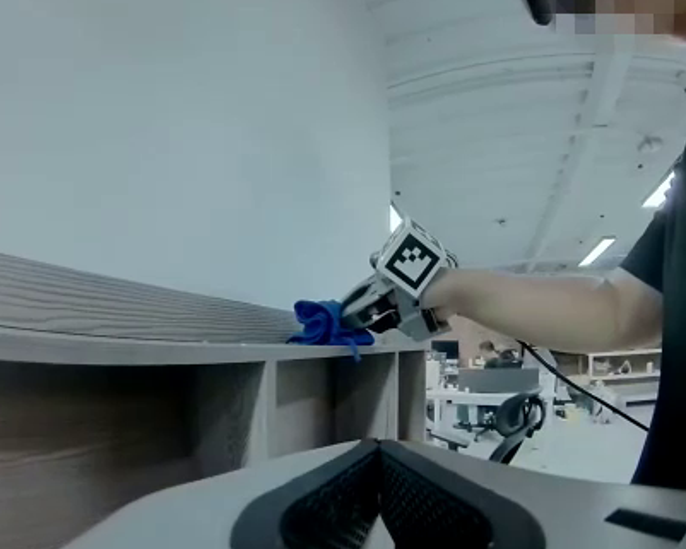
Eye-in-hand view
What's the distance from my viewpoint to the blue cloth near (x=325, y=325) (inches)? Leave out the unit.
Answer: 13.2
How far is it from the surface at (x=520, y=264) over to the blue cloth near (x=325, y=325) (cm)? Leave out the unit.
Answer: 468.1
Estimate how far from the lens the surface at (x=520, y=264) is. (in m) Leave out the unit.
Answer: 3.865
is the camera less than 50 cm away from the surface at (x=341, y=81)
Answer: No
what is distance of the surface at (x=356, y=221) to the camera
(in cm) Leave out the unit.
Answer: 67.6
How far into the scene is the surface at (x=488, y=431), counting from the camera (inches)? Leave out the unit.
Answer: 109.7
